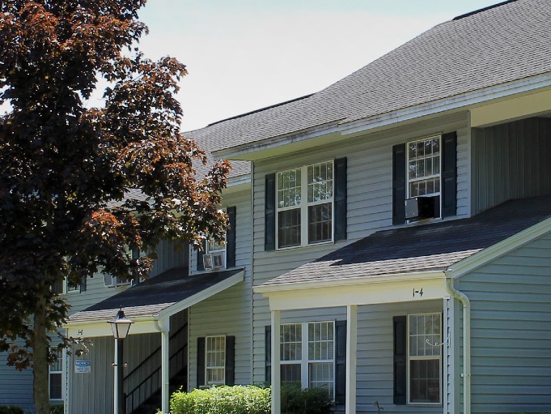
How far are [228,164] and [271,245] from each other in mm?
4094

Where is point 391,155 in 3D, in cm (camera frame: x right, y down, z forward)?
(214, -94, 2323)

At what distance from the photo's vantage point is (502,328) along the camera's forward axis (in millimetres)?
18852

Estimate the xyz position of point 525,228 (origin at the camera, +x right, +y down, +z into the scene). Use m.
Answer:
(3.77, 0.32, 18.88)

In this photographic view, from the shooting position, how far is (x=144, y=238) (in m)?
21.1

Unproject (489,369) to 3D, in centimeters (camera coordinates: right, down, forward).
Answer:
(321, 243, 1882)

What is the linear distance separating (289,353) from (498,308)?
7.46 metres

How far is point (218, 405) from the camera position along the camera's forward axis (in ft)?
75.9

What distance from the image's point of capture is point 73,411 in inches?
1267

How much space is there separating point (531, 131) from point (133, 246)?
7.23 m

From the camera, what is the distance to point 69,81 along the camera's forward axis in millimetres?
20605

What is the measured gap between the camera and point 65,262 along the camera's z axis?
822 inches

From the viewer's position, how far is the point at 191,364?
29.8 m

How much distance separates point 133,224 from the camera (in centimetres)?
2078

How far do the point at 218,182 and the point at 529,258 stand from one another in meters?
6.06

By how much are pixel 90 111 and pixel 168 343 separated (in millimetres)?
10229

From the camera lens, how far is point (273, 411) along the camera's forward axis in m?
22.0

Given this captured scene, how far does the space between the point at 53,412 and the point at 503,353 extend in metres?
18.3

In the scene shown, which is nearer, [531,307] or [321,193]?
[531,307]

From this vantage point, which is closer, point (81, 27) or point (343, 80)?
point (81, 27)
